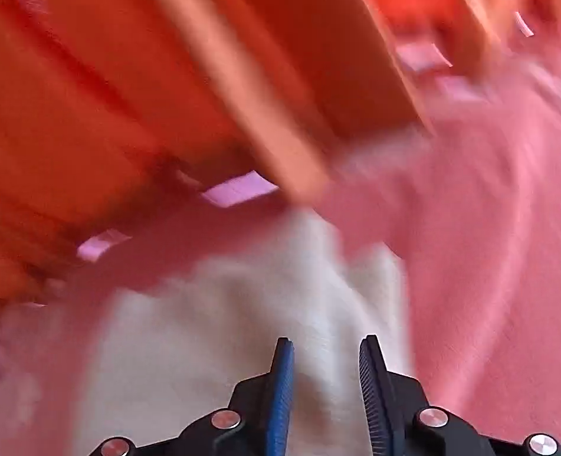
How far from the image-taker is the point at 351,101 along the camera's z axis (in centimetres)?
39.0

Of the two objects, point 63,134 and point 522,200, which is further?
point 63,134

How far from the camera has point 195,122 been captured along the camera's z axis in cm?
41.9

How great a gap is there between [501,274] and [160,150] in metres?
0.444

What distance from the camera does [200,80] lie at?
383mm

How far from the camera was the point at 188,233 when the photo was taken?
18.69 inches

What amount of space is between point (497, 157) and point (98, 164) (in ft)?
1.595

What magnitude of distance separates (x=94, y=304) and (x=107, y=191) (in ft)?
0.541

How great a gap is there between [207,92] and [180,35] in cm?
10.6

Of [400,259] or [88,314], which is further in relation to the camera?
[88,314]

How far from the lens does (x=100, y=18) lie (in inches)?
12.64

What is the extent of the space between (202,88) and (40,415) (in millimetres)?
459

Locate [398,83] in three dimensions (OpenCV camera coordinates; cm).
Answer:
(12.2, -15.8, 35.5)

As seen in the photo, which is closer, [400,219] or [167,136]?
[400,219]

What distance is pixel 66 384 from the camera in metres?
0.372

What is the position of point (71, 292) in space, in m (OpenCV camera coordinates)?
(-0.372, 0.106, 0.559)

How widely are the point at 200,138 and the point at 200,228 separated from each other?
11.5 centimetres

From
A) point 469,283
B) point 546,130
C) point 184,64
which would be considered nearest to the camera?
point 469,283

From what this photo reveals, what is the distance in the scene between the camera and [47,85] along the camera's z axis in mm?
364

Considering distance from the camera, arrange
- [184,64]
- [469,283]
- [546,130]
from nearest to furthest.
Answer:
[469,283] < [546,130] < [184,64]

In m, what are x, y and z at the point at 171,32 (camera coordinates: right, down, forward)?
(-0.123, -0.212, 0.343)

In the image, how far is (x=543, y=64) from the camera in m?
0.350

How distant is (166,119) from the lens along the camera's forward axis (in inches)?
16.34
